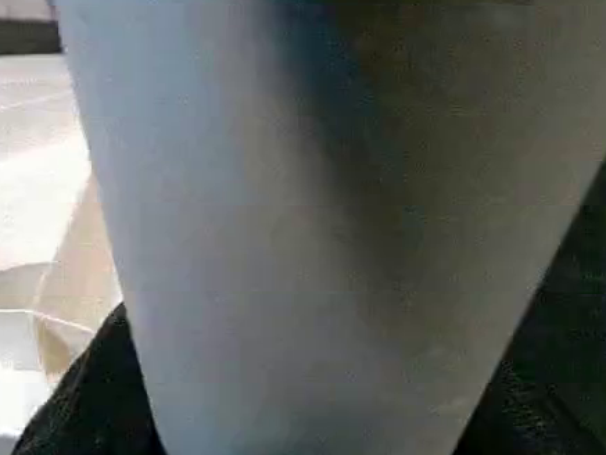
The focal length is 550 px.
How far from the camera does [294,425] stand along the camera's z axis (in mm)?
59

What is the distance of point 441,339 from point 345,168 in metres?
0.022

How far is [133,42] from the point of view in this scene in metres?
0.040

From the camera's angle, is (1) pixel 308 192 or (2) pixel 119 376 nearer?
(1) pixel 308 192

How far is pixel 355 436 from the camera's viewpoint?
0.198ft

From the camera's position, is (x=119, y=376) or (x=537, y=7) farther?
(x=119, y=376)

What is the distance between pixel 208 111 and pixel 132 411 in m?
0.046

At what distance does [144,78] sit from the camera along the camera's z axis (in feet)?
0.134

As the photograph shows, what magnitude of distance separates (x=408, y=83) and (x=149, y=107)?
0.019 m

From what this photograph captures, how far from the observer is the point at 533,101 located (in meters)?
0.042

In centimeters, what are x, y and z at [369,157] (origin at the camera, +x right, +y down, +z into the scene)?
(0.5, -0.5, 4.2)

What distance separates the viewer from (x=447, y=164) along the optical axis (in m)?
0.043

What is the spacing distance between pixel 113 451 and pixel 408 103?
2.05 inches

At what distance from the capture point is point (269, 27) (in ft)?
0.121

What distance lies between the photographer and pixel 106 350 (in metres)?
0.076

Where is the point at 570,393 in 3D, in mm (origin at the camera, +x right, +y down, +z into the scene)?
(109, 69, 231)

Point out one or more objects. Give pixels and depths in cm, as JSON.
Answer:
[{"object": "held leg", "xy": [316, 194], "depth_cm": 4.3}]
